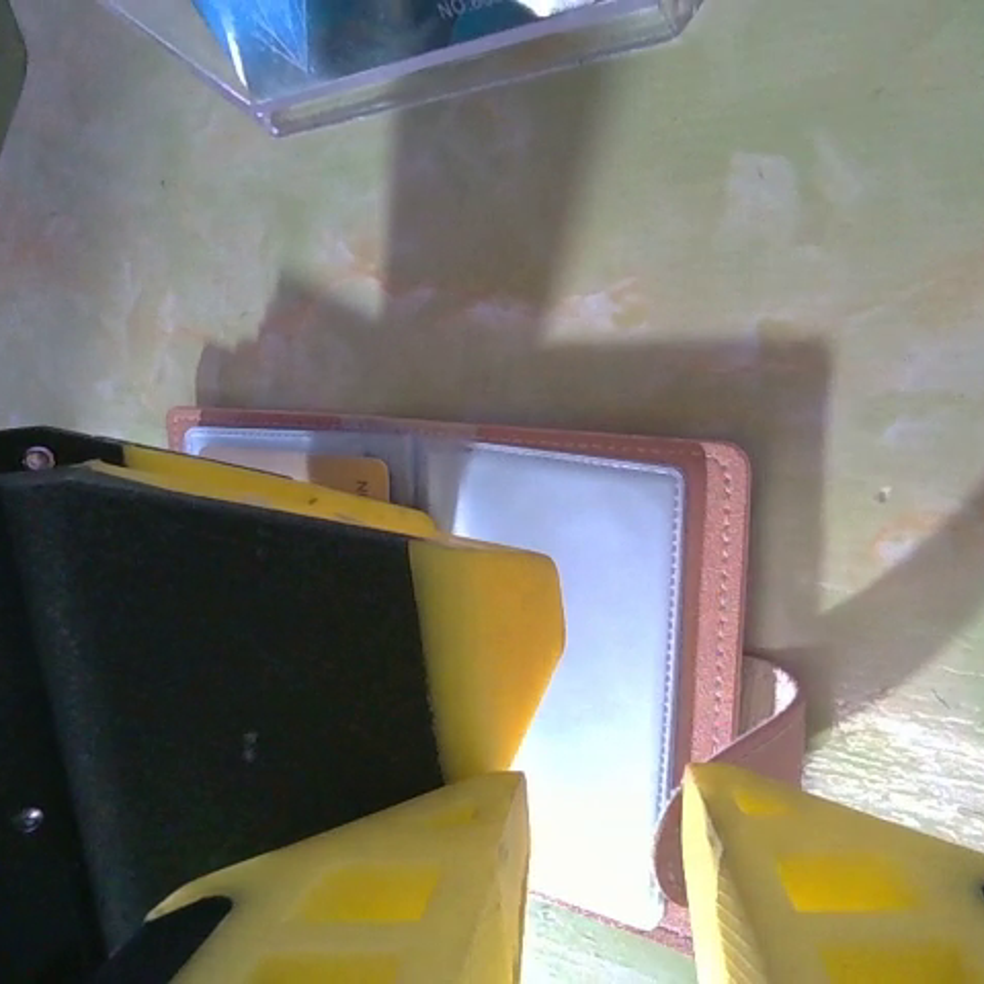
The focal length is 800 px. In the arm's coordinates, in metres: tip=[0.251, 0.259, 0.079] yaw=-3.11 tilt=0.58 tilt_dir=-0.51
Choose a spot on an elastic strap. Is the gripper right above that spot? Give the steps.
Elastic strap: pixel (773, 708)
Going straight down, the gripper lands at: (775, 638)
Error right in the image: about 0.000 m
Error up in the image: about -0.014 m
Image right, in the arm's axes = (cos(yaw), sin(yaw)) = (cos(-3.11), sin(-3.11)) = (-1.000, -0.032)
Image up, in the arm's axes = (-sin(yaw), cos(yaw)) = (0.032, -1.000)
Move = error right * image right + error up * image up = 0.000 * (-1.000, -0.032) + (-0.014) * (0.032, -1.000) = (0.000, 0.014) m
Goal = tip + move = (0.251, 0.259) + (0.000, 0.014) = (0.251, 0.273) m
Distance to move = sqrt(0.000^2 + 0.014^2) = 0.014 m
Lined up (within 0.02 m)? 0.014 < 0.02, so yes
